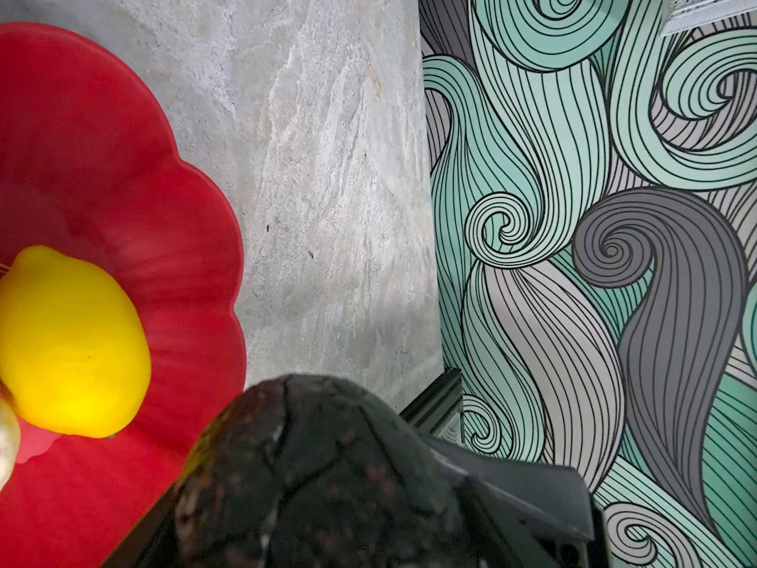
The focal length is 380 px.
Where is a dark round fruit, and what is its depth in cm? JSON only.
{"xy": [319, 508], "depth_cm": 6.4}
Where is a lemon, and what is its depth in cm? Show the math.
Pixel: (60, 327)
Edges: (18, 254), (115, 432)
Span in pixels = √((115 − 18)² + (432 − 254)²) = 203 px
Real span ≈ 8.5 cm
Depth = focal length × real span ÷ span in pixels = 380 × 8.5 ÷ 203 = 15.9 cm
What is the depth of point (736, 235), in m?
0.463
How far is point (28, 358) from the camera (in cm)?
15.3
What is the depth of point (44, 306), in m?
0.157
